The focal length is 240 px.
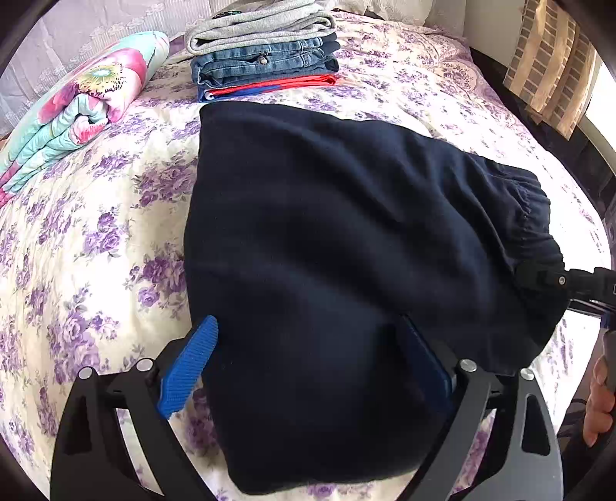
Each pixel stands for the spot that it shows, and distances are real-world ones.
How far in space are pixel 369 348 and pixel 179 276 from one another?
0.120 metres

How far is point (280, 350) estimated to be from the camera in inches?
3.80

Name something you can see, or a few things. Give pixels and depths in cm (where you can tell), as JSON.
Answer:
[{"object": "floral bedspread", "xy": [96, 231]}, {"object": "dark navy pants", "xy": [327, 239], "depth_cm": 11.5}, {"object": "rolled floral quilt", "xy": [77, 112]}]

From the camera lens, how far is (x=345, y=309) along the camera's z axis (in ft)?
0.351

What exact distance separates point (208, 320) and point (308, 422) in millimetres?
63

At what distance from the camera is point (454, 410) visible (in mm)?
48

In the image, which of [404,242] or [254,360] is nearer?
[254,360]

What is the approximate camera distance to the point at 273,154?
0.128m

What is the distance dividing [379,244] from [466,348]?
0.077 metres

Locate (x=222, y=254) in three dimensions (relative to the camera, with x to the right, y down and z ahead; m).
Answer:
(-0.042, 0.001, 0.115)

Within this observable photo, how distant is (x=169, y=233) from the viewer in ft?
0.500

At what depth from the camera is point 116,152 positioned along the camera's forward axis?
187 millimetres

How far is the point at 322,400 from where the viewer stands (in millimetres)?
88

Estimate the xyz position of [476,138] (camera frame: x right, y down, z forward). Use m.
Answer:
(0.280, -0.189, 0.280)

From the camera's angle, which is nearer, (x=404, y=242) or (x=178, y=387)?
(x=178, y=387)

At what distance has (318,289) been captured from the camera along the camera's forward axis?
10.9 cm

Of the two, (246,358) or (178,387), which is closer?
(178,387)

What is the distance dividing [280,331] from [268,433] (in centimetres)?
4.9
